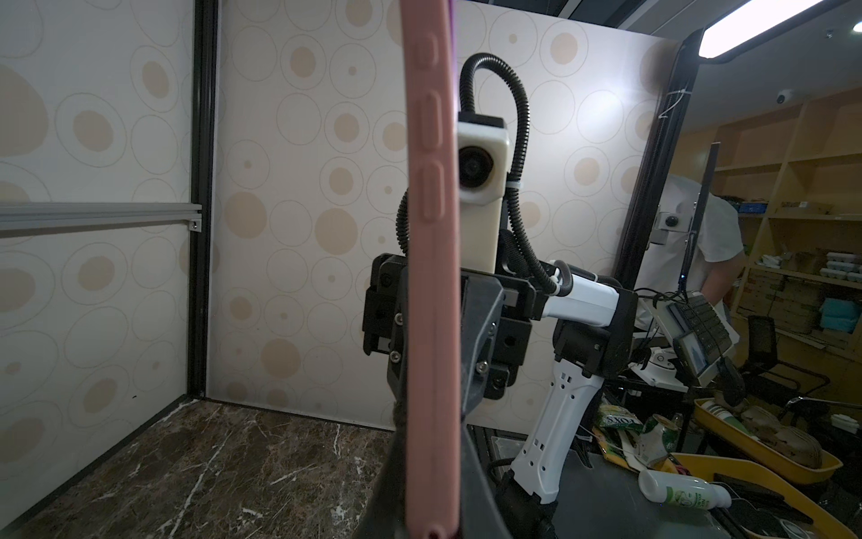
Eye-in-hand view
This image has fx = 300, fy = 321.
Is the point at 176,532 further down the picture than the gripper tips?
yes
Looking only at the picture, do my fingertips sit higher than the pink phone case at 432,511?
yes
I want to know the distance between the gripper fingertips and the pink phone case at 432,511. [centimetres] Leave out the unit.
3.5
